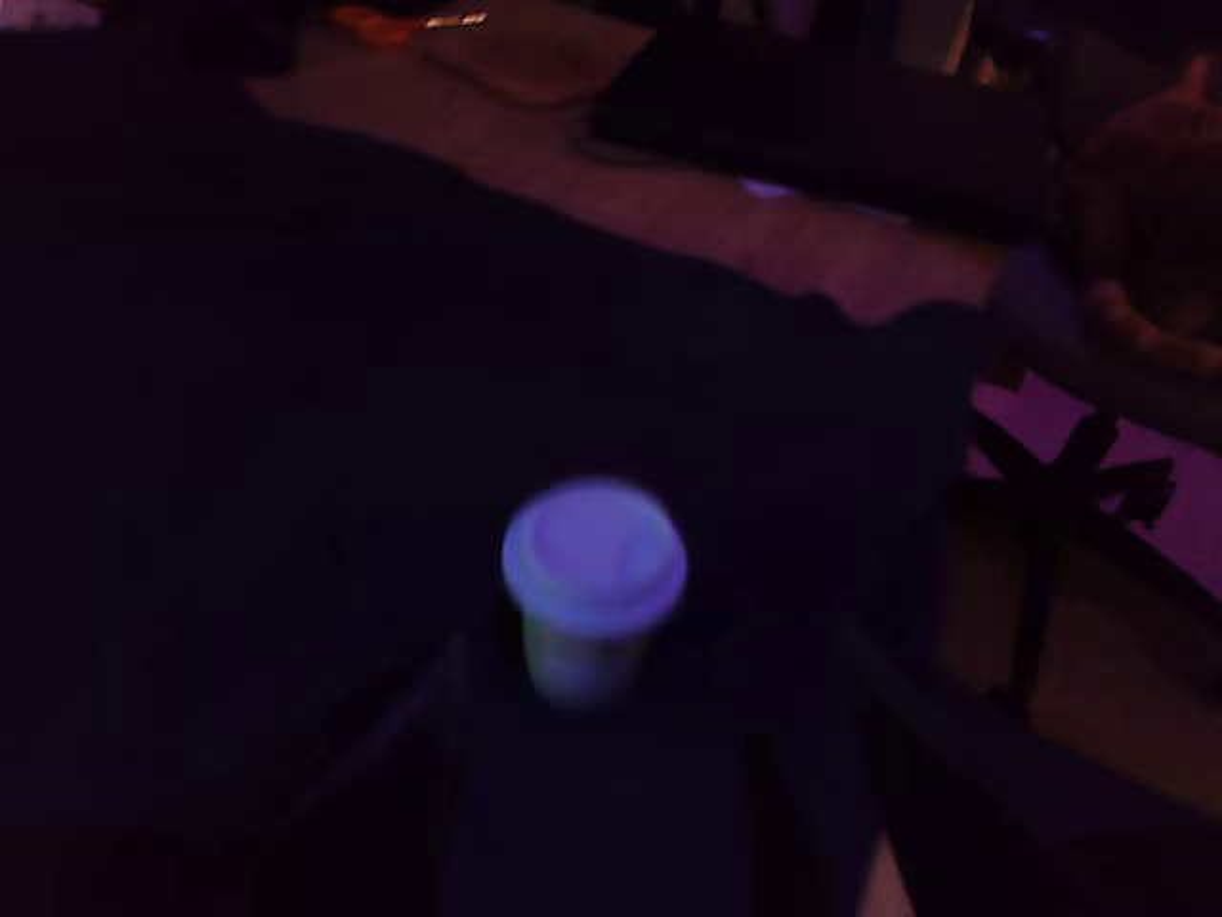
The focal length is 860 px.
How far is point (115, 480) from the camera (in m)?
0.22
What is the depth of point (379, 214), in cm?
32.5
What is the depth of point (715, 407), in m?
0.26
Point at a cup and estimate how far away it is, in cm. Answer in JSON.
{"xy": [592, 553], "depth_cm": 16.4}
